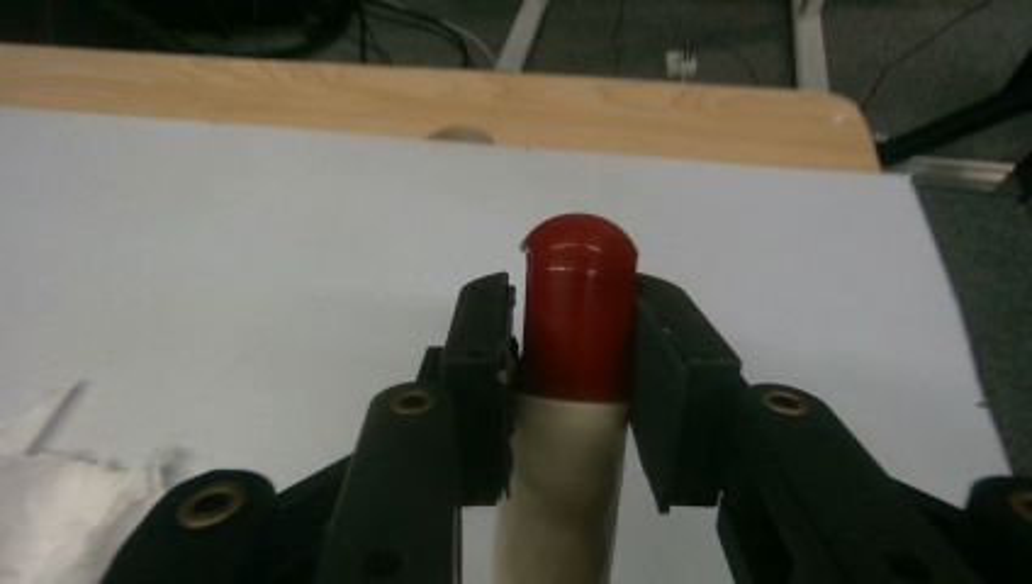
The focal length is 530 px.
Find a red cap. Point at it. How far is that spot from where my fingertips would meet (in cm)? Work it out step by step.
Where the fingertips would meet: at (557, 322), depth ≈ 11.2 cm
Red cap: at (580, 302), depth ≈ 8.3 cm
Ahead = object depth − fingertip depth = 8.3 − 11.2 = -2.9 cm
Right of the fingertips ≈ 0.1 cm
Down from the fingertips ≈ -0.5 cm
Straight-line distance = √(ahead² + right² + down²) = √((-2.9)² + 0.1² + (-0.5)²) = 2.9 cm
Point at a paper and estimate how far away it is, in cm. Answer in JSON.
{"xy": [62, 500], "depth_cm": 20.1}
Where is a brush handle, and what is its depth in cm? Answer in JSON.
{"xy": [573, 427], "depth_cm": 8.5}
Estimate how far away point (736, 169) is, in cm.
28.1
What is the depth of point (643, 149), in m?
0.322
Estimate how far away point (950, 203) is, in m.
1.122
